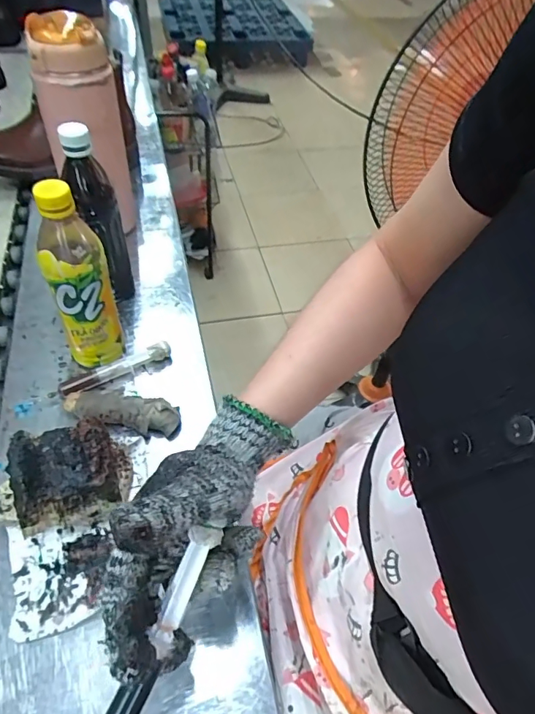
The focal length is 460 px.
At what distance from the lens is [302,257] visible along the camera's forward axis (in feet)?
6.17

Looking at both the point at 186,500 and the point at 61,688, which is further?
the point at 61,688

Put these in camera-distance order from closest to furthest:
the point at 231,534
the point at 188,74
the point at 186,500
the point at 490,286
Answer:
the point at 490,286, the point at 186,500, the point at 231,534, the point at 188,74

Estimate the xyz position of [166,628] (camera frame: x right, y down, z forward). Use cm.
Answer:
(-6.1, 16.4, 27.4)

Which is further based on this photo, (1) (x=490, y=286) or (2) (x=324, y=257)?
(2) (x=324, y=257)

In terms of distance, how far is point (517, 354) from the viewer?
182 mm

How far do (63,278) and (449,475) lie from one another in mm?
383

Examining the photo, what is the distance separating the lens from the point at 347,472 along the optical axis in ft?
1.15

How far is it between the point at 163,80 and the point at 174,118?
0.331 feet

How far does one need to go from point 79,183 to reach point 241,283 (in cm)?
123.0

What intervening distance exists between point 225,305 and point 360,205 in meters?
0.79

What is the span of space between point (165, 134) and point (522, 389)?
136.3cm

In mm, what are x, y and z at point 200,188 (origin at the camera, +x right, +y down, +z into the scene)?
(-233, -583, 1591)

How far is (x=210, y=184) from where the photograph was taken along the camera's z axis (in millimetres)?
1572

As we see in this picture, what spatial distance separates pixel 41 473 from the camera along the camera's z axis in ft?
1.23

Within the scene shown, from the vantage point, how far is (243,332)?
164.2 centimetres

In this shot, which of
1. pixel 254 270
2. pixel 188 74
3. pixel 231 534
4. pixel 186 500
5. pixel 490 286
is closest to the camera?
pixel 490 286

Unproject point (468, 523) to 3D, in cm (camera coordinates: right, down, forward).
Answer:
(7.5, 6.3, 17.2)

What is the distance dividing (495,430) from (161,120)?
4.397ft

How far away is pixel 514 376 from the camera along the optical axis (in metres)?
0.18

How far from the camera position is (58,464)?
0.38 meters

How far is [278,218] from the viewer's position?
2.00 metres

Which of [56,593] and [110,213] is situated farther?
[110,213]
